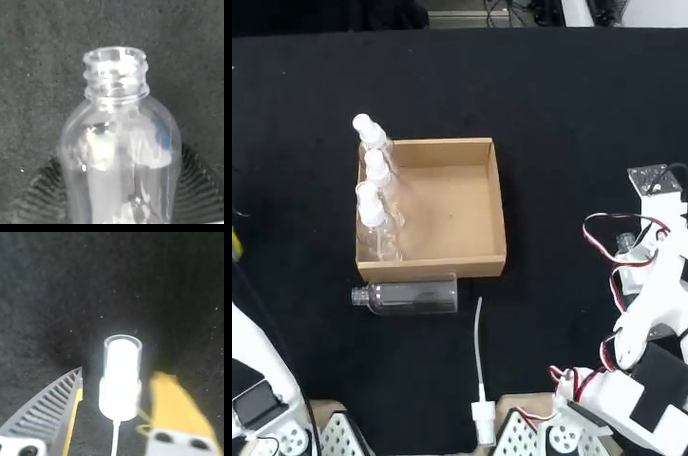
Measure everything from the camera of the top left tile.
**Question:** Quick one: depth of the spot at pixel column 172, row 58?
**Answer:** 12.6 cm

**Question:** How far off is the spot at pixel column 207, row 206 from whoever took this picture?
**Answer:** 8.6 cm

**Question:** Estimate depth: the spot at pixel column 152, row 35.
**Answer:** 12.2 cm

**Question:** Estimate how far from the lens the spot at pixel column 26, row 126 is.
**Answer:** 14.0 cm

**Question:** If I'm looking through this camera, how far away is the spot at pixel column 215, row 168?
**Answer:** 14.4 cm

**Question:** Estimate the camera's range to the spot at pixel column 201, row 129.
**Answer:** 13.7 cm

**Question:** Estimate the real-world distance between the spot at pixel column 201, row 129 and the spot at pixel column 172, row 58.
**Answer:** 4.0 cm

